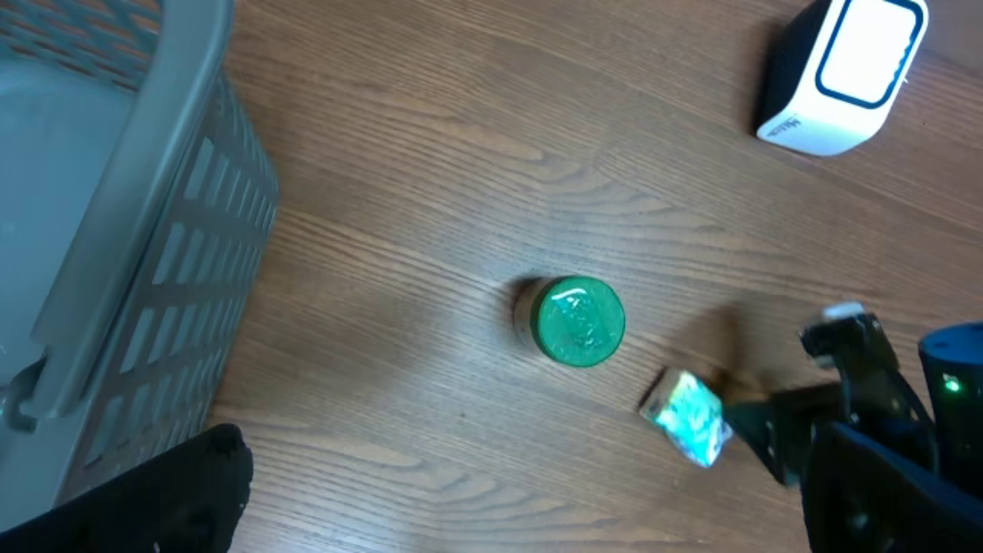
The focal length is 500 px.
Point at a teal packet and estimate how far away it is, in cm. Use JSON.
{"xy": [681, 406], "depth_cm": 41.9}
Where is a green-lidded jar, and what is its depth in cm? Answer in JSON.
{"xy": [569, 306], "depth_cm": 35.1}
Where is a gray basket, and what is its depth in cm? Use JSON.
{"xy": [139, 178], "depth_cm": 13.2}
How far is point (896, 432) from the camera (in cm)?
31.5
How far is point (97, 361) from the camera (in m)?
0.139
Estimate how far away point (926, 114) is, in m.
0.505
